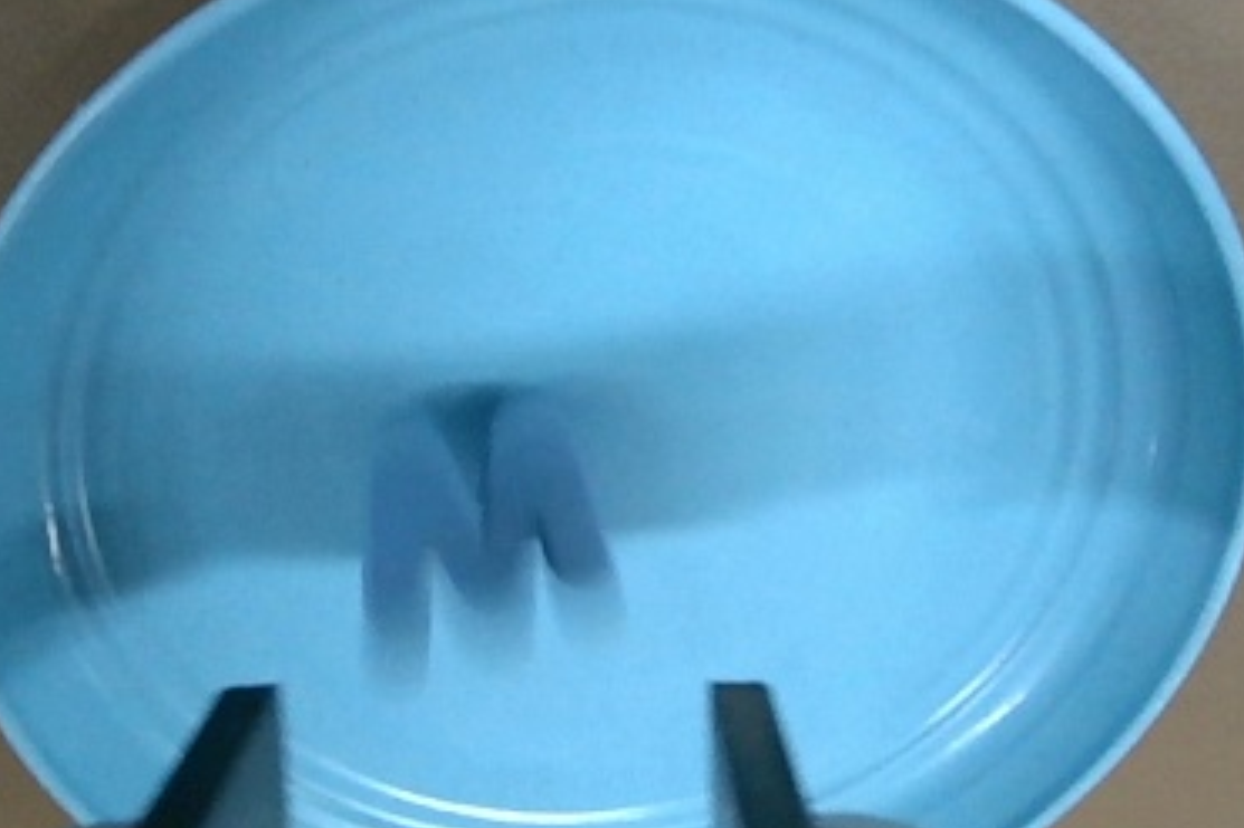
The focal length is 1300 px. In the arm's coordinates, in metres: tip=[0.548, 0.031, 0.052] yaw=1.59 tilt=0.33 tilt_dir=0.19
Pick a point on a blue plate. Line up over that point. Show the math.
Blue plate: at (943, 300)
Going straight down, the gripper lands at: (491, 518)
Offset right in the image ≈ 0.071 m
Offset up in the image ≈ 0.033 m
Image right, in the arm's axes = (cos(yaw), sin(yaw)) = (cos(1.59), sin(1.59)) = (-0.019, 1.000)
Image up, in the arm's axes = (-sin(yaw), cos(yaw)) = (-1.000, -0.019)
Move = offset right · image right + offset up · image up = 0.071 · (-0.019, 1.000) + 0.033 · (-1.000, -0.019) = (-0.034, 0.070) m
Target = tip + move = (0.548, 0.031) + (-0.034, 0.070) = (0.514, 0.101) m
Length of the move = √((-0.034)² + 0.070²) = 0.078 m
Already lined up (within 0.02 m)? 0.078 ≥ 0.02, so no
